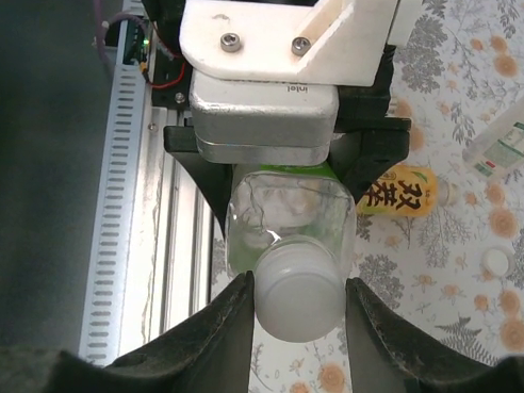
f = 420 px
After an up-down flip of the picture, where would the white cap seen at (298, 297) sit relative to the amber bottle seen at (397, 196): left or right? left
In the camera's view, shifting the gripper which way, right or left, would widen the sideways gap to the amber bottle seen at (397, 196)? left
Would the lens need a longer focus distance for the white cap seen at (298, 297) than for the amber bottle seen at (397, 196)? no
